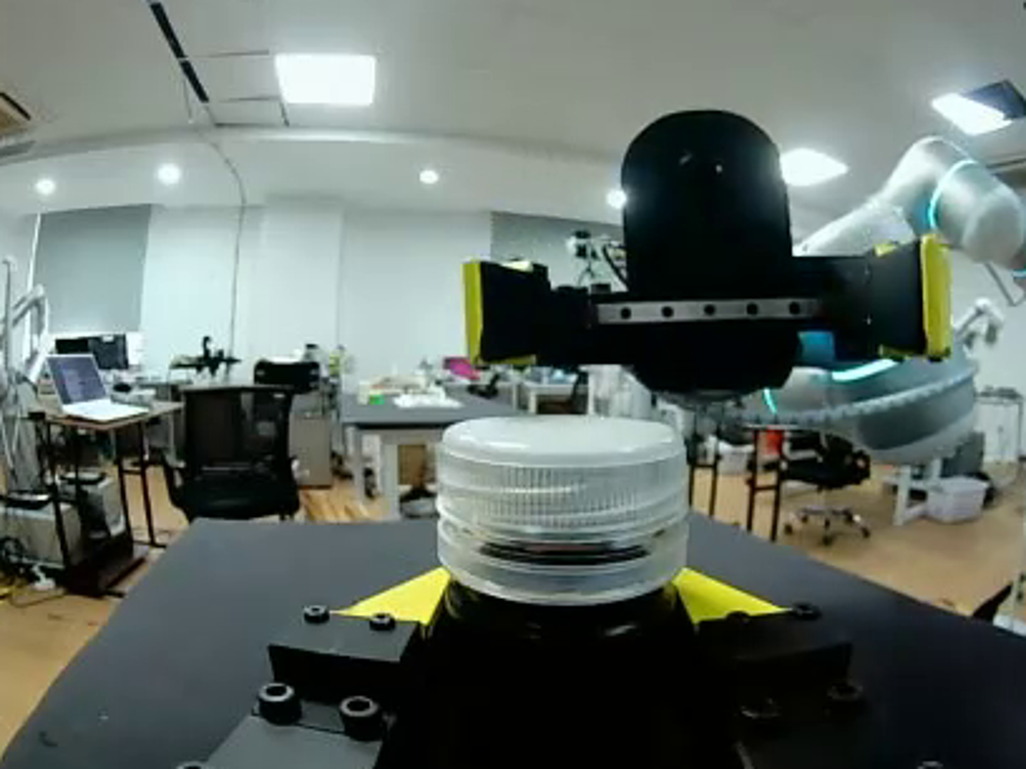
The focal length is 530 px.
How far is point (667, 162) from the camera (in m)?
0.20
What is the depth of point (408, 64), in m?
2.45
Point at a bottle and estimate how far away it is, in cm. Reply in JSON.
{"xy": [557, 747], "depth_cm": 7.2}
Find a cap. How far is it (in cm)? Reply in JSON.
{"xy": [562, 508], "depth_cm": 7.9}
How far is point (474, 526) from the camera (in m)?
0.08
